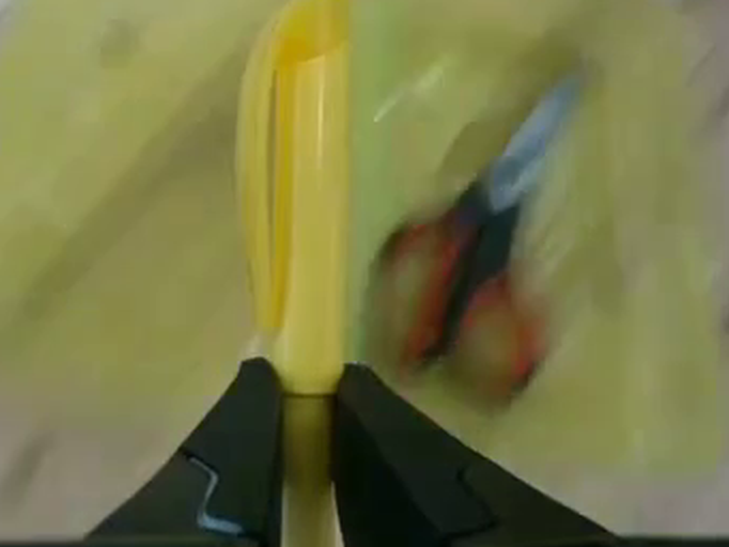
> Distance from the spot at pixel x=522, y=372 to the spot at pixel x=129, y=154? Give it in mm.
180 millimetres
> How far does the camera sit from the spot at pixel x=392, y=528? Give it in mm.
76 millimetres
> Please determine how far apart the spot at pixel x=614, y=195 and the spot at pixel x=392, y=528 are. Give it in mm.
281 millimetres
> Can you tell me whether the spot at pixel x=614, y=195 or the spot at pixel x=129, y=154 is closer to the camera?
The spot at pixel x=129, y=154
> From where this photo was taken, how far away is the spot at pixel x=377, y=528? Give it in mm.
81 millimetres
> Give me the range from the camera to the spot at pixel x=454, y=289. Give it in mm.
288 millimetres
